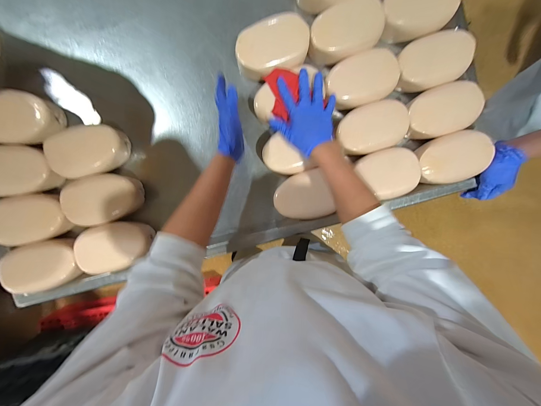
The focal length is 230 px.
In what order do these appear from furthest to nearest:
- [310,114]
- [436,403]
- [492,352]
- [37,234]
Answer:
[37,234]
[310,114]
[492,352]
[436,403]

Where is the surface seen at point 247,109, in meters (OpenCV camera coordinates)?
(-0.053, -0.215, 0.525)

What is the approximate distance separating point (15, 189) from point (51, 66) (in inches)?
10.91

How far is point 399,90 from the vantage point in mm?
517

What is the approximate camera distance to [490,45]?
1288mm

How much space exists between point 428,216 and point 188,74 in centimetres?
140.0

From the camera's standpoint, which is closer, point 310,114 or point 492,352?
point 492,352

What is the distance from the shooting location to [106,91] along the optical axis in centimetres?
51.2

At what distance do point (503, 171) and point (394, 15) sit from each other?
0.392m

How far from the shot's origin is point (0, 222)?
45.7 cm

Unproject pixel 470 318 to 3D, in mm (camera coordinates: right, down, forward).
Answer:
(194, 112, 222)

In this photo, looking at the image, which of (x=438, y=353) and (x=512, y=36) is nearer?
(x=438, y=353)

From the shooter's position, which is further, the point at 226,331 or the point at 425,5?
the point at 425,5

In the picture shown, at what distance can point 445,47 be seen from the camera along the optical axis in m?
0.471

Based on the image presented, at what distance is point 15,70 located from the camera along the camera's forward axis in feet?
1.673

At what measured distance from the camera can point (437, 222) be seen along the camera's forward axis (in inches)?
52.88

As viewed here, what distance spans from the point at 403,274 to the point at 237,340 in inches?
8.21

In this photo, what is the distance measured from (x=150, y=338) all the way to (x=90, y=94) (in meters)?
0.553

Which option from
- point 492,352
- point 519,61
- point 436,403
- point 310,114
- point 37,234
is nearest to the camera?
point 436,403

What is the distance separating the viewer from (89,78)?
0.506 m

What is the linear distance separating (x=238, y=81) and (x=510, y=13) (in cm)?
175.7

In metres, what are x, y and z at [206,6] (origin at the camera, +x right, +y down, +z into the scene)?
(-0.139, -0.428, 0.497)

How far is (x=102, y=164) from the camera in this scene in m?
0.485
